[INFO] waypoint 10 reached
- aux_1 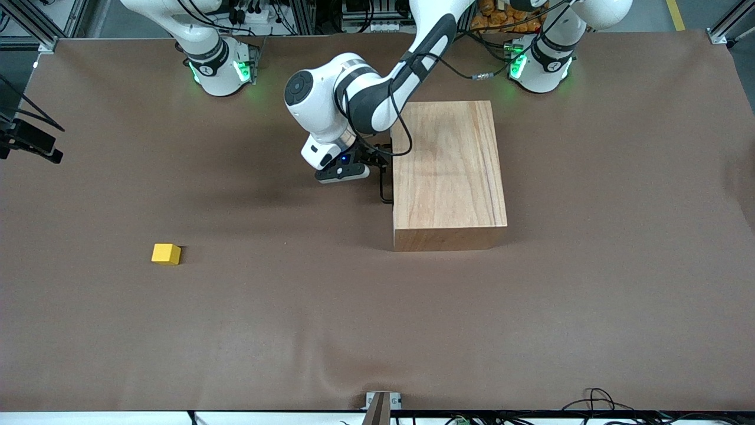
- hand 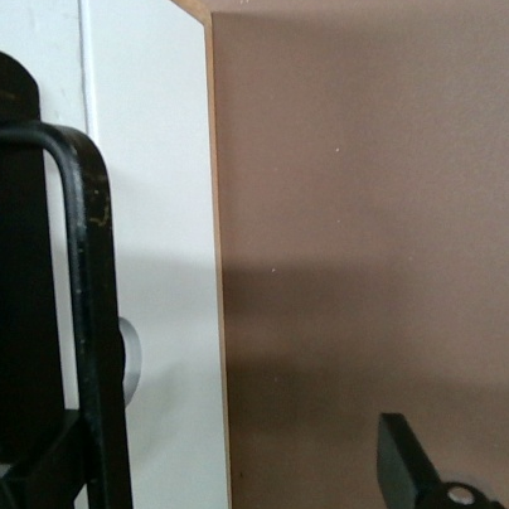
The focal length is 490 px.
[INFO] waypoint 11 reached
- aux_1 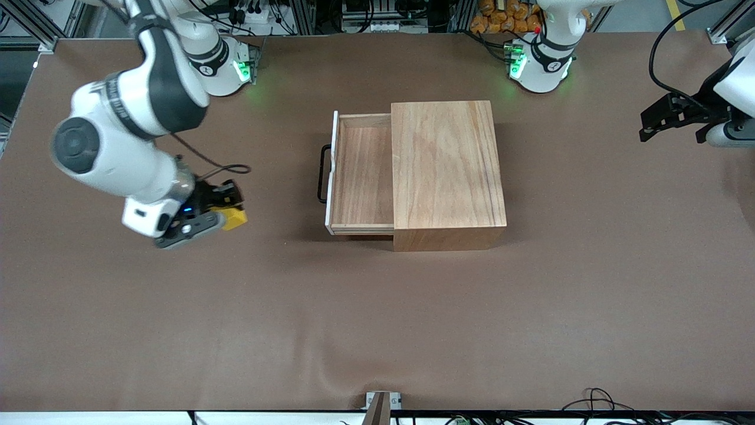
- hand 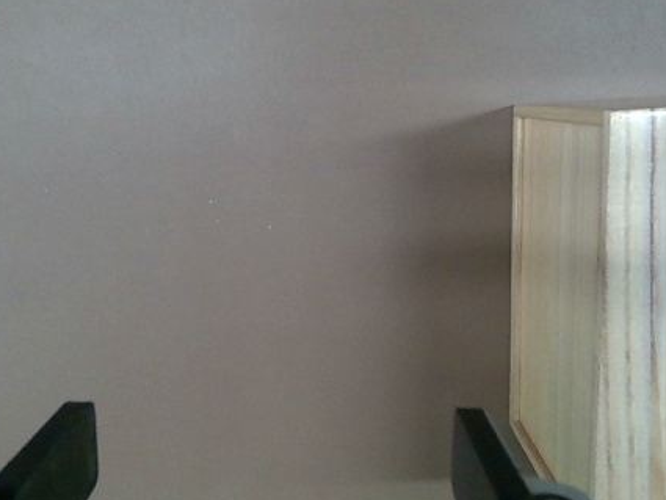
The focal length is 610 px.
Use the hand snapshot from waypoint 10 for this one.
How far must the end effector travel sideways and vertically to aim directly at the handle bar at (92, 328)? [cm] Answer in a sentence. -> The planar move that aligns the end effector with the handle bar at (92, 328) is 3.4 cm left and 4.7 cm up.
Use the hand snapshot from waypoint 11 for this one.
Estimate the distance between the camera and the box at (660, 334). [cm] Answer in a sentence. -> From the lens, the box at (660, 334) is about 41.8 cm away.
